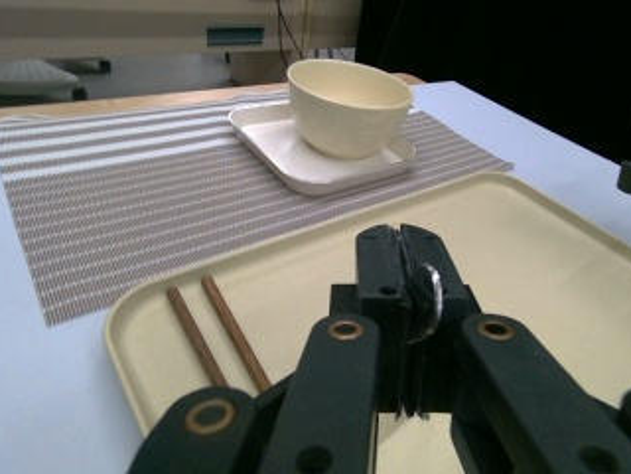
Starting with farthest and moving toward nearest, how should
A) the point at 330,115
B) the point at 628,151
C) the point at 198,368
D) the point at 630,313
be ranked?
the point at 628,151 → the point at 330,115 → the point at 630,313 → the point at 198,368

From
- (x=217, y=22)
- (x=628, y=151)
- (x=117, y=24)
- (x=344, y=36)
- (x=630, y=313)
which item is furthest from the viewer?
(x=344, y=36)

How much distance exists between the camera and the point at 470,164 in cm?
45.0

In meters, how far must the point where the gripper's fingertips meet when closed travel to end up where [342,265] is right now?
0.186

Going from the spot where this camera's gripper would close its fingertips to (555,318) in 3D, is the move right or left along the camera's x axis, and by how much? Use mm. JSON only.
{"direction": "right", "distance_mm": 146}

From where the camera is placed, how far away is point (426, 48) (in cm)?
143.4

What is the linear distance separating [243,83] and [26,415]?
6.692 ft

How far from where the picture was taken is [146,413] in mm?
201

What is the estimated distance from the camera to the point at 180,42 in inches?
55.87

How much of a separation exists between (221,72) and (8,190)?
6.804ft

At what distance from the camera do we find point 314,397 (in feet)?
0.186

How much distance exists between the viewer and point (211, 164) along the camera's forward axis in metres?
0.383

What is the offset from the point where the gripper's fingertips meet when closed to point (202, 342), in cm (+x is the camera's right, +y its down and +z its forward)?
(-7.9, 4.8, 12.0)

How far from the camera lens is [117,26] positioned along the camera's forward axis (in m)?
1.304

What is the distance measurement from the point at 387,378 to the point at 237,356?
0.544 ft

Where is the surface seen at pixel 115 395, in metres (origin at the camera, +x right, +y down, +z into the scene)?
(-0.095, 0.075, 0.211)

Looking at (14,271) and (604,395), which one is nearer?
(604,395)

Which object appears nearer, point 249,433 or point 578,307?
point 249,433

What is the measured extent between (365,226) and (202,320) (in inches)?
5.80

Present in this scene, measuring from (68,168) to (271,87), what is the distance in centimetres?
31.6

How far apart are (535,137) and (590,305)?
1.039 ft

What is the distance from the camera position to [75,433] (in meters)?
0.196

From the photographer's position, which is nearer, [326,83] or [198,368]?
[198,368]

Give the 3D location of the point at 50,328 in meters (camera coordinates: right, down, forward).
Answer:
(-0.139, 0.048, 0.237)

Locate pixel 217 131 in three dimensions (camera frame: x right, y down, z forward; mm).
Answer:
(-95, -104, 432)

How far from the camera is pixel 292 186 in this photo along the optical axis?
0.358 meters

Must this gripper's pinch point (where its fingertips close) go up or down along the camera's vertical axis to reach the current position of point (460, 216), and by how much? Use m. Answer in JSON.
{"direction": "up", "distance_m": 0.026}
